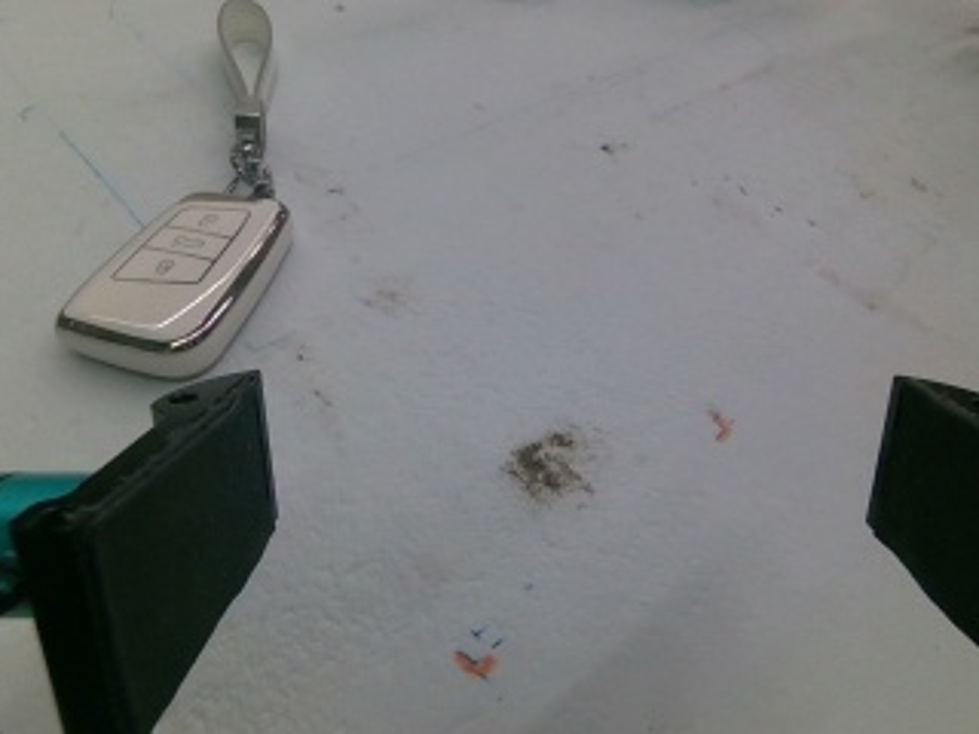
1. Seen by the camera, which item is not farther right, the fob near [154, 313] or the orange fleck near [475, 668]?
the fob
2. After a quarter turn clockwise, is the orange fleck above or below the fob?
below
